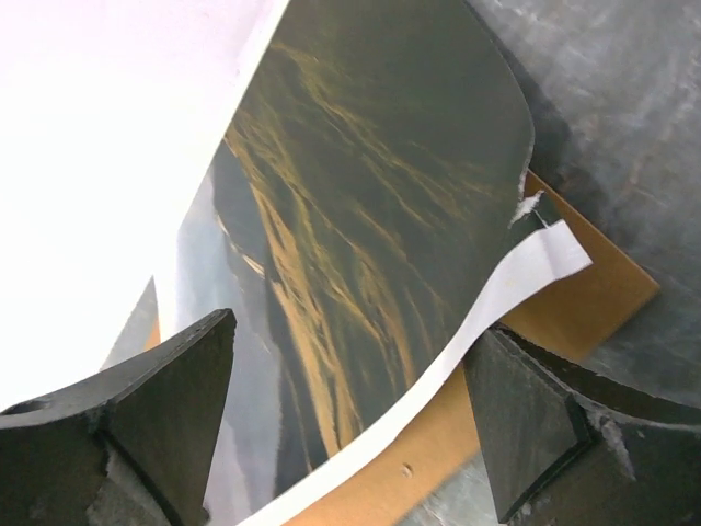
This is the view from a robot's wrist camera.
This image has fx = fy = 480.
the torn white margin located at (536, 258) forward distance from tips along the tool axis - 1.3 centimetres.
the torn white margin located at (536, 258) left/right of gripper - Right.
